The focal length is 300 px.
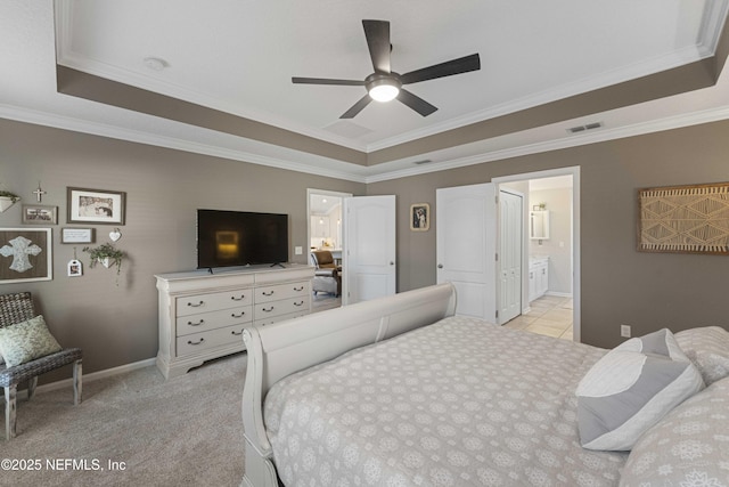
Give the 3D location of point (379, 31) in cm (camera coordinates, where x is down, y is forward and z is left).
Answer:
(-115, 162, -8)

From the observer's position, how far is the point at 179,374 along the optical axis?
298cm

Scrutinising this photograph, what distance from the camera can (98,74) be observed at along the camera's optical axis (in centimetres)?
238

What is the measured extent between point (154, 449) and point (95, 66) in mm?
2866

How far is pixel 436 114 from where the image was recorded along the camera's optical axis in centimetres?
339

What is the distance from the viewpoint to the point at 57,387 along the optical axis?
2.73 metres

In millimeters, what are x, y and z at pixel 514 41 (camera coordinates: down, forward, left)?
(-1451, 2146, -1078)

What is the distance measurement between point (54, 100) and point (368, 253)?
13.0 feet

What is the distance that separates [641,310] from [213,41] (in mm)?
4506

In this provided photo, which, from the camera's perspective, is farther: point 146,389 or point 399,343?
point 146,389

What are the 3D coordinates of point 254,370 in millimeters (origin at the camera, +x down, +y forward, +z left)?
(606, 1430, 527)

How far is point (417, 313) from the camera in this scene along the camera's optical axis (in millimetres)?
2385

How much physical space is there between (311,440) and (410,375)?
580 mm

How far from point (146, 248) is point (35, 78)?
65.0 inches

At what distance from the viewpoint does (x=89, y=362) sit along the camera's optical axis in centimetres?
291

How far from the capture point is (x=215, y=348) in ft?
10.6

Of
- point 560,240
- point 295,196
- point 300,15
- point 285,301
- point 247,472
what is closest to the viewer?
point 247,472

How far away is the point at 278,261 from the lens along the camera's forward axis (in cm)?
408

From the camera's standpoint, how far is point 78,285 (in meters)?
2.86

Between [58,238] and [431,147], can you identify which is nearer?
[58,238]

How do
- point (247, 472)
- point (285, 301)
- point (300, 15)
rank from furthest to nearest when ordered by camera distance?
point (285, 301) → point (300, 15) → point (247, 472)

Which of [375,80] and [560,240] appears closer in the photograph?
[375,80]

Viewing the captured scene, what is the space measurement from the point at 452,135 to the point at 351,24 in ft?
6.70
